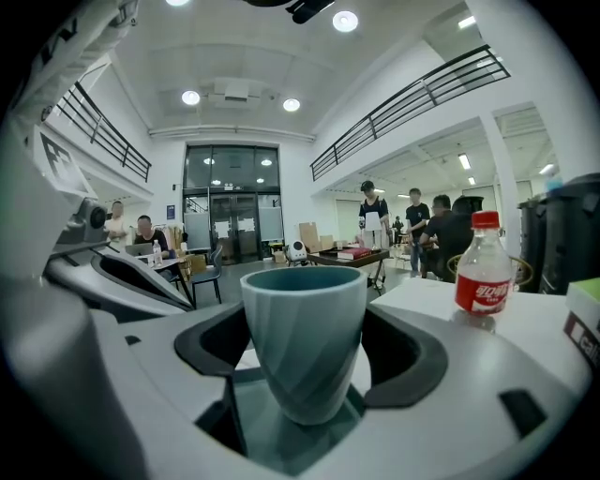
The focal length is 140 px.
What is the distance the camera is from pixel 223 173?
461.2cm

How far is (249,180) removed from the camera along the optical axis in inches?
197.11

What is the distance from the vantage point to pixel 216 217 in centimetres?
455.3

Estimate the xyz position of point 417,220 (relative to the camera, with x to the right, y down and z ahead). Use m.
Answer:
(2.131, -0.308, 2.204)

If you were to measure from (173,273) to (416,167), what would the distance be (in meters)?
5.522

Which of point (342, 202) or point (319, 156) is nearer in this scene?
point (319, 156)

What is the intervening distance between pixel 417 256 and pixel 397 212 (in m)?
4.877

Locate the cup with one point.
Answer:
[305, 328]

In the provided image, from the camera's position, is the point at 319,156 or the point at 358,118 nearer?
the point at 358,118

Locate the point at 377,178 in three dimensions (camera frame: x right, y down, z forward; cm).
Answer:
(251.6, -198.9, 427.3)

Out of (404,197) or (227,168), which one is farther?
(404,197)

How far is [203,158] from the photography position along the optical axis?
14.099 feet

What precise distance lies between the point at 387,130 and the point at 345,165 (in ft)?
4.769

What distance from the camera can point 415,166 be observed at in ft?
9.854

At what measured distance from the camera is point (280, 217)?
5.479m

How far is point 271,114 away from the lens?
4161 mm

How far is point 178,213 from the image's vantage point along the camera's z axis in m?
3.753

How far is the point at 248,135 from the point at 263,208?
2.950 meters
